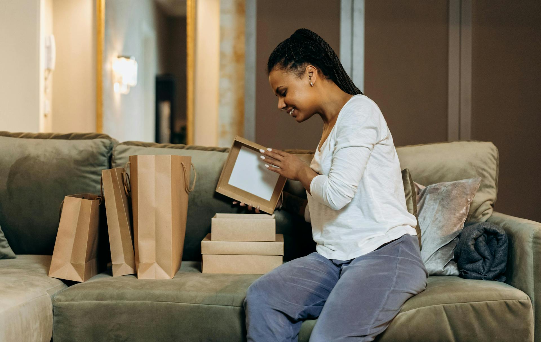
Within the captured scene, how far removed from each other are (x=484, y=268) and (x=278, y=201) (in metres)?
0.81

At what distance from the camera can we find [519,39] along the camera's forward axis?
3438mm

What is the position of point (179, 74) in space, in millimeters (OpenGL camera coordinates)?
(-776, 826, -3574)

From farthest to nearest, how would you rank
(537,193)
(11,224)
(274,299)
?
(537,193) → (11,224) → (274,299)

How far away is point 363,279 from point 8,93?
3.05 metres

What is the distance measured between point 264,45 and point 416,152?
201cm

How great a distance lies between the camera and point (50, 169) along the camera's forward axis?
1.84m

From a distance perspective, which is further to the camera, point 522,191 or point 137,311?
point 522,191

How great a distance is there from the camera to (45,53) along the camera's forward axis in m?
3.36

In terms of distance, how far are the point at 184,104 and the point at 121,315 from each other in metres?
2.52

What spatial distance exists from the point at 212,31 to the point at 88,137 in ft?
6.64

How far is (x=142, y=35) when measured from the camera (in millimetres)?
3578

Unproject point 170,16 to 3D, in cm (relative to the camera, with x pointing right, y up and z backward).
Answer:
(-85, 131, -356)

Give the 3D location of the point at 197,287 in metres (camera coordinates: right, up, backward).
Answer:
(-0.24, -0.38, -1.35)

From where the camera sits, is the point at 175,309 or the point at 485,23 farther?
the point at 485,23

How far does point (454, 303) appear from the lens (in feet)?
4.06

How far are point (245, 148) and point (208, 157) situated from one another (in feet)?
0.79

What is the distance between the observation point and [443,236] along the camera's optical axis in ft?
5.11

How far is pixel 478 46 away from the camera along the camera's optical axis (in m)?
3.45

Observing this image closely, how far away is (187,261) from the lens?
72.4 inches

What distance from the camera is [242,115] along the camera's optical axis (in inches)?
142

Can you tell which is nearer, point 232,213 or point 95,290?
point 95,290

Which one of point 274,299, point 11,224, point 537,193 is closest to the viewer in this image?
point 274,299
